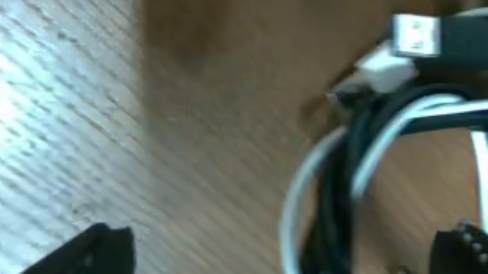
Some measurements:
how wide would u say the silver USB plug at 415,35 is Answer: approx. 1.4 cm
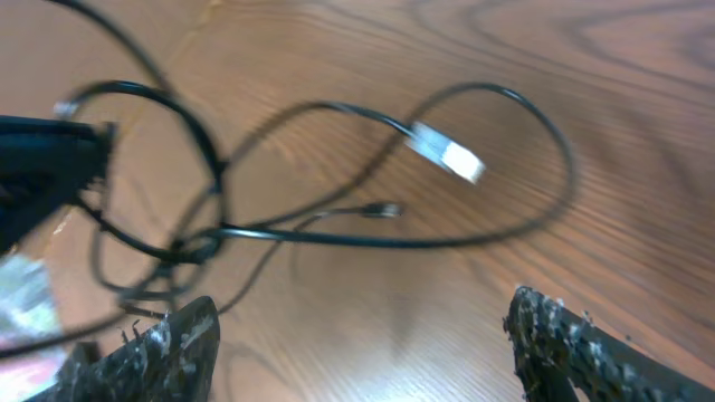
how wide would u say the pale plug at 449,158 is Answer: approx. 2.6 cm
